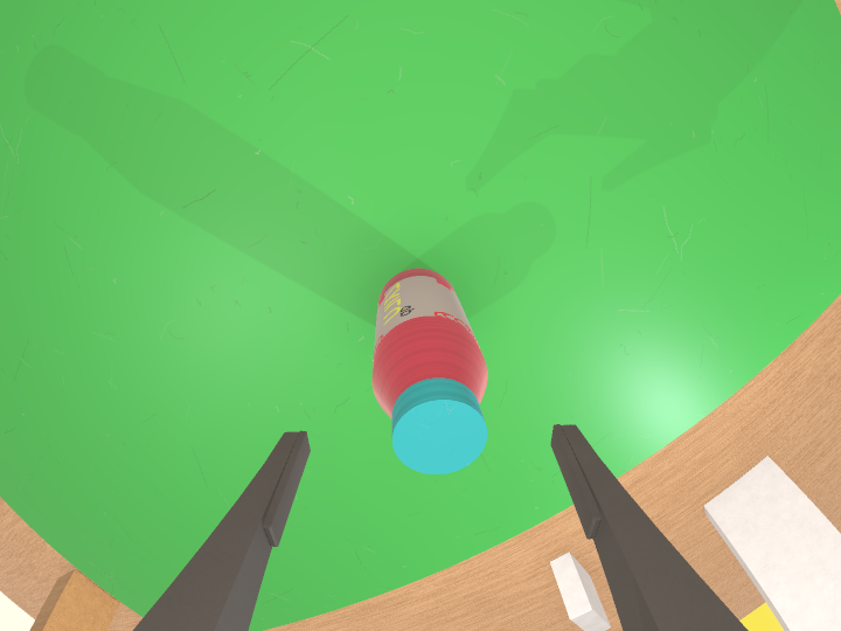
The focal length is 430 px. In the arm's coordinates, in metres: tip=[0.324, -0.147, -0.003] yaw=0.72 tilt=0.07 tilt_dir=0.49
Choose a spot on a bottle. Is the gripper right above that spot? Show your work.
Bottle: at (429, 373)
Going straight down, the gripper lands at: (419, 361)
Error right in the image ≈ 0.002 m
Error up in the image ≈ -0.002 m
Image right, in the arm's axes = (cos(yaw), sin(yaw)) = (cos(0.72), sin(0.72)) = (0.752, 0.659)
Image up, in the arm's axes = (-sin(yaw), cos(yaw)) = (-0.659, 0.752)
Move = error right * image right + error up * image up = 0.002 * (0.752, 0.659) + (-0.002) * (-0.659, 0.752) = (0.003, 0.000) m
New position = tip + move = (0.324, -0.147) + (0.003, 0.000) = (0.327, -0.147) m
Distance to move = sqrt(0.003^2 + 0.000^2) = 0.003 m
Lined up (within 0.02 m)? 0.003 < 0.02, so yes
